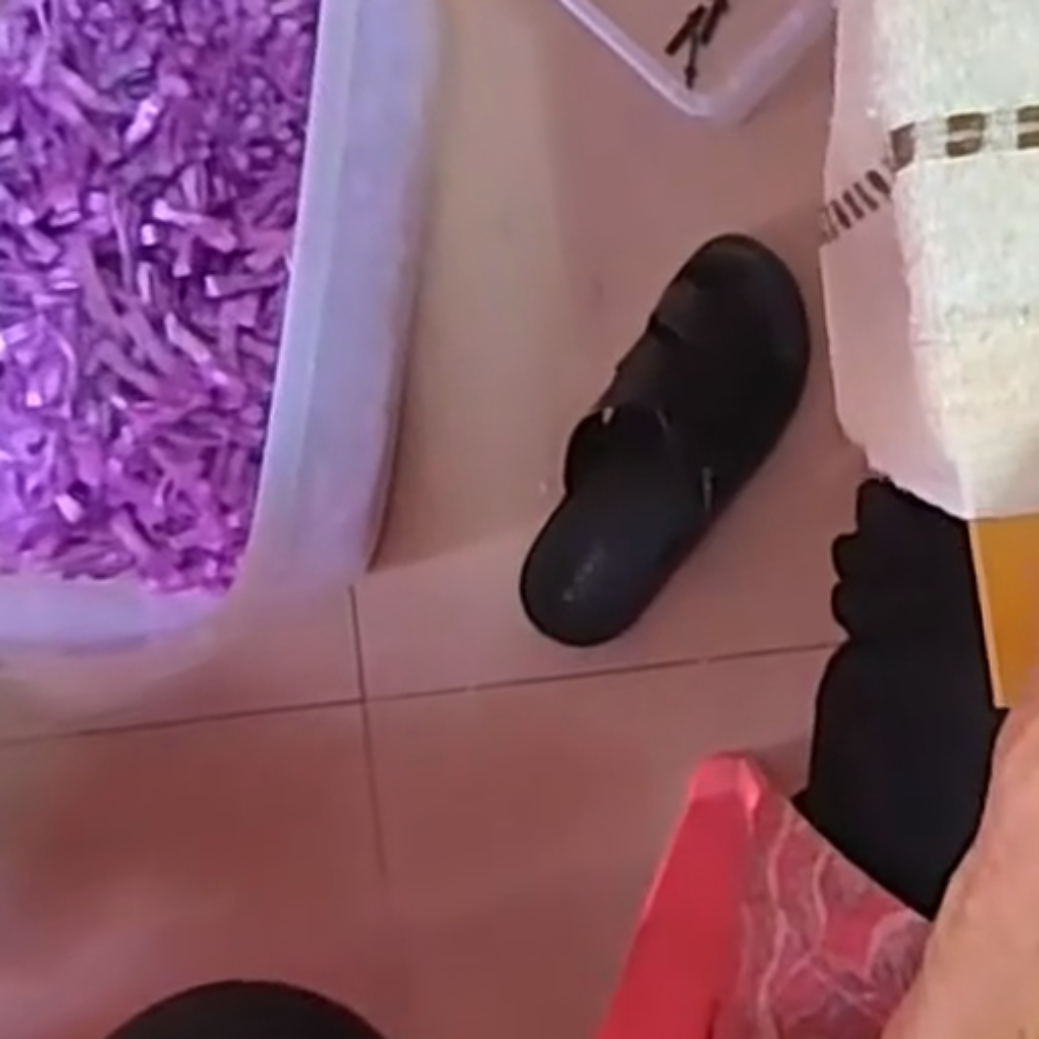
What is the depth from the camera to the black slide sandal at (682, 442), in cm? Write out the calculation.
Edge pixels: (786, 264), (543, 637)
Real size across the view ≈ 26.2 cm
Size in the image = √((786 - 543)² + (637 - 264)²) = 445 px
Focal length ≈ 1490 px
Distance = focal length · real size / size in the image = 1490 · 26.2 / 445 = 87.7 cm
